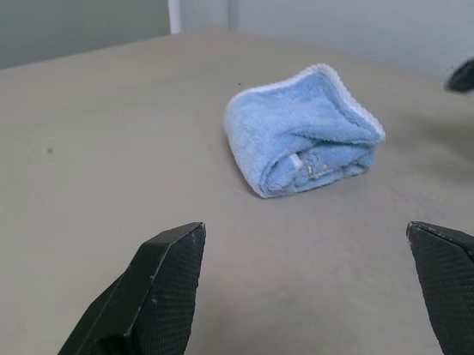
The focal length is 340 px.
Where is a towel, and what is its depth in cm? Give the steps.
Position in the image: (300, 135)
Endpoints: (234, 157), (365, 109)
Apparent size = sqrt((365 - 234)^2 + (157 - 109)^2) = 140 px
Real size ≈ 11.8 cm
Depth = focal length * real size / apparent size = 340 * 11.8 / 140 = 28.7 cm
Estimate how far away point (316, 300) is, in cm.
20.4
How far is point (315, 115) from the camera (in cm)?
28.2
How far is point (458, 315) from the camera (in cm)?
7.5
